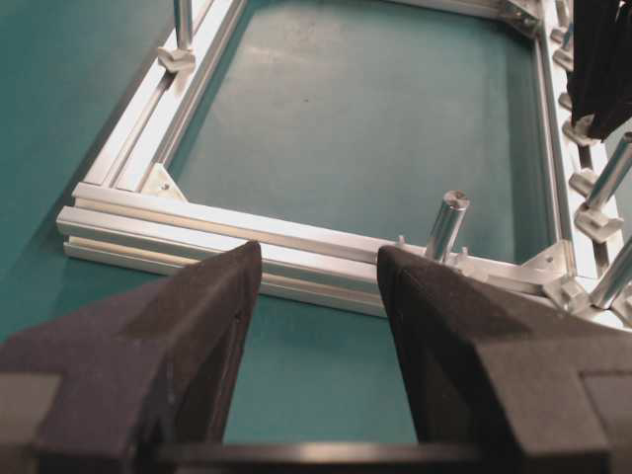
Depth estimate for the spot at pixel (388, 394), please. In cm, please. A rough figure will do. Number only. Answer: 31
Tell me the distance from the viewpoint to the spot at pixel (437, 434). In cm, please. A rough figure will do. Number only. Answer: 11
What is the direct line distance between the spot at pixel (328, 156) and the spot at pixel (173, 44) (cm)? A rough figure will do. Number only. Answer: 13
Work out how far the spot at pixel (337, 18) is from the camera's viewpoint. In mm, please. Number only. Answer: 533
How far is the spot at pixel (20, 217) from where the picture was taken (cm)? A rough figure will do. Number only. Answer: 36
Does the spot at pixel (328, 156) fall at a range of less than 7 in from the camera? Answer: nope
